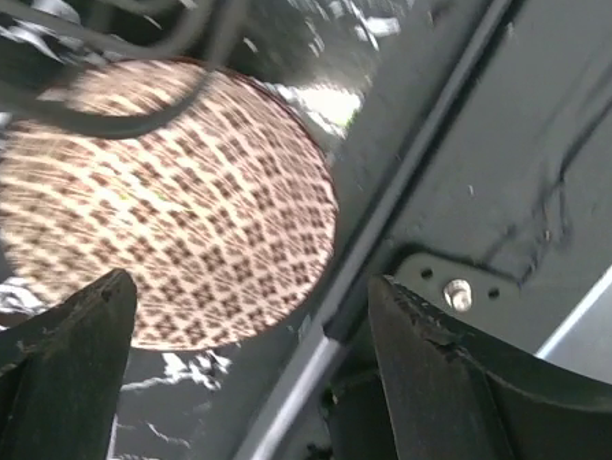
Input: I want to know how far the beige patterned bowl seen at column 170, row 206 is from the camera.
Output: The depth is 9.1 inches.
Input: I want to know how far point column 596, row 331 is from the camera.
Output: The depth is 12.5 inches.
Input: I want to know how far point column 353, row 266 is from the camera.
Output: The depth is 11.0 inches.
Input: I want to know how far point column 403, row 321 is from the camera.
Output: The depth is 4.6 inches.
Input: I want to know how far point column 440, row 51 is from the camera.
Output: The depth is 8.8 inches.
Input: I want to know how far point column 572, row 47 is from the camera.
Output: The depth is 8.9 inches.
